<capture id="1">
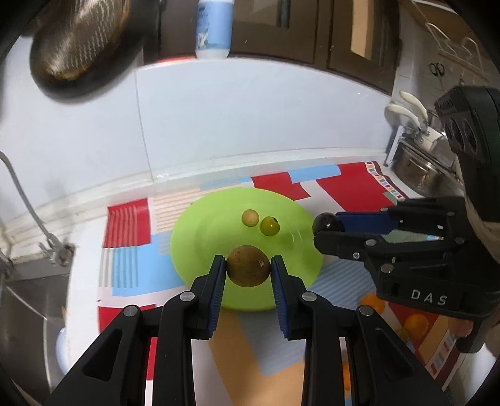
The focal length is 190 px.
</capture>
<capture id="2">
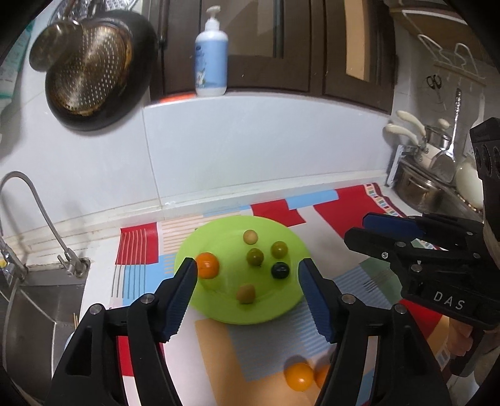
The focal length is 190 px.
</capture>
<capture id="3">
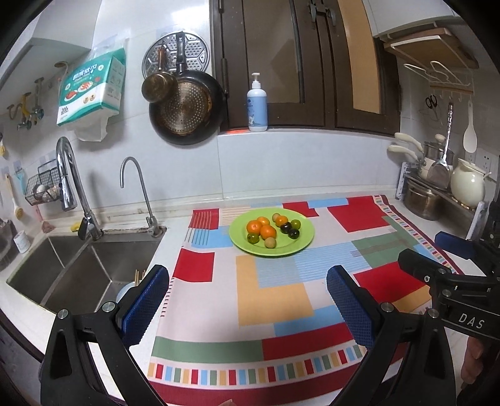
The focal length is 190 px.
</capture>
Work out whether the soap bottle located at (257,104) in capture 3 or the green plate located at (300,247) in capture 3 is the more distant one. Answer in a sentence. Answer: Of the two, the soap bottle located at (257,104) in capture 3 and the green plate located at (300,247) in capture 3, the farther is the soap bottle.
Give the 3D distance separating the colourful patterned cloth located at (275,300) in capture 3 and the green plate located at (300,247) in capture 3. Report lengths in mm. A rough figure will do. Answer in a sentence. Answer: The distance from the colourful patterned cloth located at (275,300) in capture 3 to the green plate located at (300,247) in capture 3 is 146 mm.
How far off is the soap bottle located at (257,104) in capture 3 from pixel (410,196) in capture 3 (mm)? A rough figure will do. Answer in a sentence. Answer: The actual distance between pixel (410,196) in capture 3 and the soap bottle located at (257,104) in capture 3 is close to 645 mm.
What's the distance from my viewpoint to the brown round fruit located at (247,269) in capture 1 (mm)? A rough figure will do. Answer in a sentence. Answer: The brown round fruit located at (247,269) in capture 1 lies at roughly 105 mm from the camera.
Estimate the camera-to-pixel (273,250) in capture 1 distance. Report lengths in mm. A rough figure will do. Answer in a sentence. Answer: Along the camera's viewing axis, pixel (273,250) in capture 1 is 267 mm out.
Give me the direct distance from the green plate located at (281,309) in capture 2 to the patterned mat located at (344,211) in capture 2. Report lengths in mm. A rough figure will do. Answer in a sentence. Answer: The real-world distance between the green plate located at (281,309) in capture 2 and the patterned mat located at (344,211) in capture 2 is approximately 305 mm.
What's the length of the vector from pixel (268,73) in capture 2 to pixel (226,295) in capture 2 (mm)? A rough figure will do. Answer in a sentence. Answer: Pixel (268,73) in capture 2 and pixel (226,295) in capture 2 sit about 439 mm from each other.
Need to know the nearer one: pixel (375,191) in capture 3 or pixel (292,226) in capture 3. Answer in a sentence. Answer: Of pixel (375,191) in capture 3 and pixel (292,226) in capture 3, the camera is closer to pixel (292,226) in capture 3.
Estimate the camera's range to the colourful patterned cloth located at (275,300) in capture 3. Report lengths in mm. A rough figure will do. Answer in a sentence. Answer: From where the picture was taken, the colourful patterned cloth located at (275,300) in capture 3 is about 313 mm away.
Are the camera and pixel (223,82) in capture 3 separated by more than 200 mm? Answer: Yes.
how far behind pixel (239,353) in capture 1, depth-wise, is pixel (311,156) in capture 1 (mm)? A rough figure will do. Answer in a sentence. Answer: Measured from the camera, pixel (311,156) in capture 1 sits behind pixel (239,353) in capture 1 by 251 mm.
